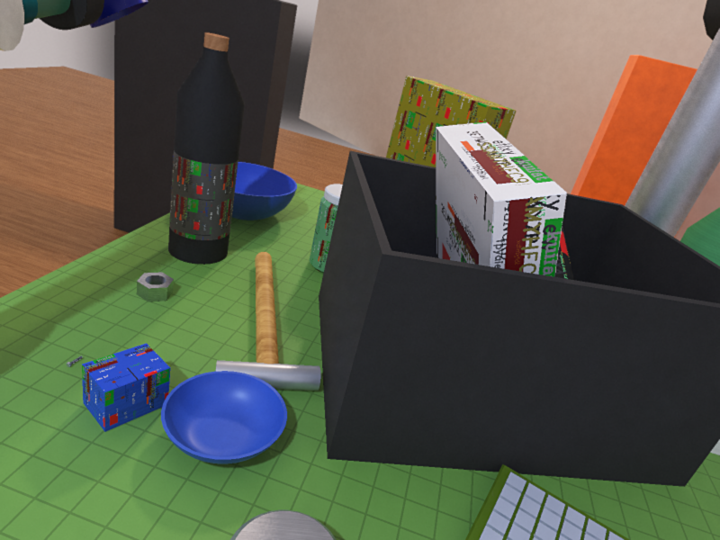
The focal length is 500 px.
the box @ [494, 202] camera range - 40.4cm
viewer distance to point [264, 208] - 87.8cm
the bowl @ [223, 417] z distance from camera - 48.9cm
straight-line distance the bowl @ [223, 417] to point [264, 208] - 46.4cm
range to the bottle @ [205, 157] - 67.3cm
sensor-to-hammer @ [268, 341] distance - 57.5cm
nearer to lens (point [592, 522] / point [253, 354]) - Point [592, 522]
